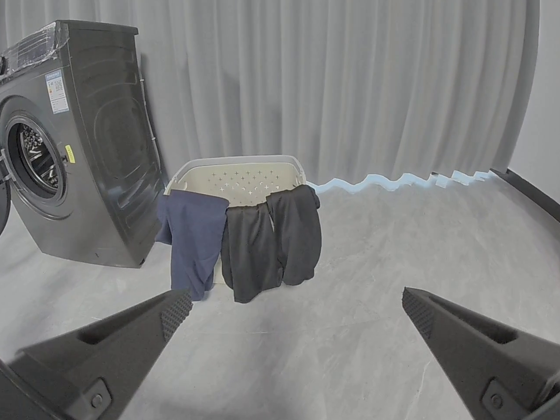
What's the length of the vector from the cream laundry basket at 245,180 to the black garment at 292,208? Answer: I'd say 30.9 centimetres.
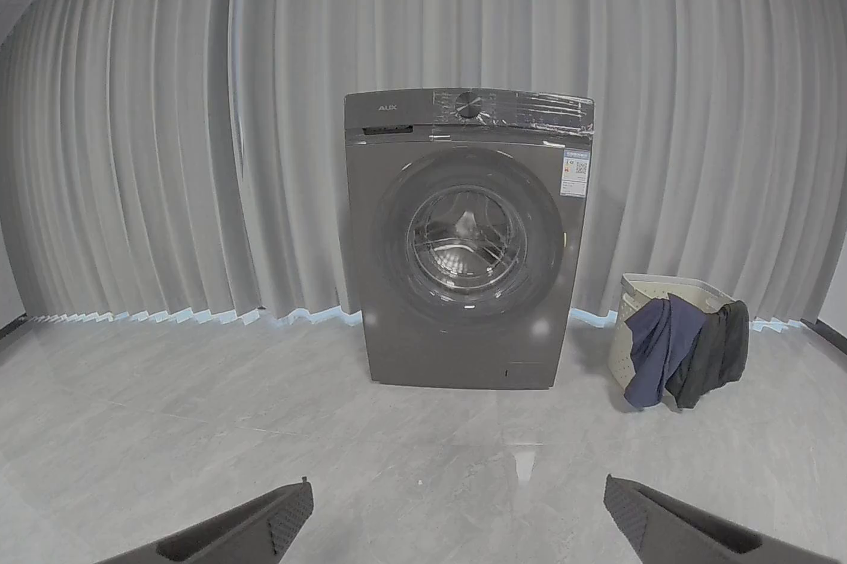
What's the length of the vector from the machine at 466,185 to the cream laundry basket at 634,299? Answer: I'd say 61.7 centimetres.
